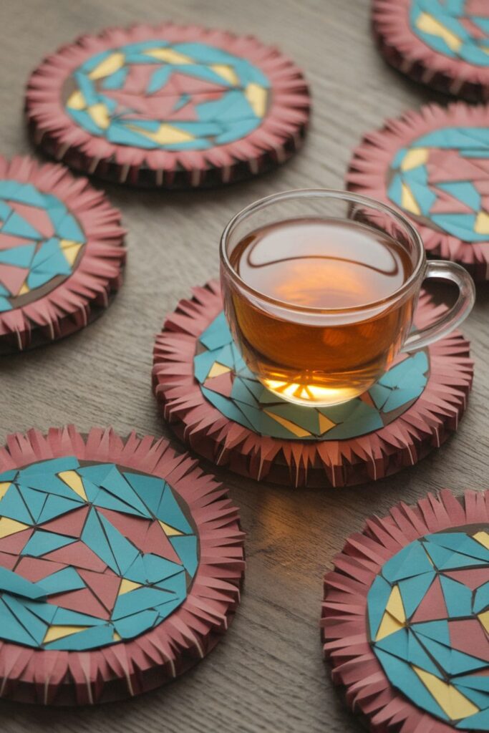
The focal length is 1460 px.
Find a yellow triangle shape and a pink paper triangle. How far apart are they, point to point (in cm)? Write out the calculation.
Yellow triangle shape: at (447, 696), depth ≈ 50.1 cm
Pink paper triangle: at (431, 604), depth ≈ 52.4 cm
Offset in the image plane ≈ 2.8 cm
Depth offset = 52.4 - 50.1 = 2.3 cm
Total distance = √(offset in the image plane² + depth offset²) = √(2.8² + 2.3²) = 3.6 cm
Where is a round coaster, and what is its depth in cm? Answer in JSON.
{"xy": [302, 431], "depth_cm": 58.0}
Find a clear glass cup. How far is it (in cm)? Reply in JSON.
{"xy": [318, 332], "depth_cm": 54.8}
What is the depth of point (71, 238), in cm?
65.9
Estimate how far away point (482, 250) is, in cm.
65.3
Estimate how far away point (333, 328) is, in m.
0.547
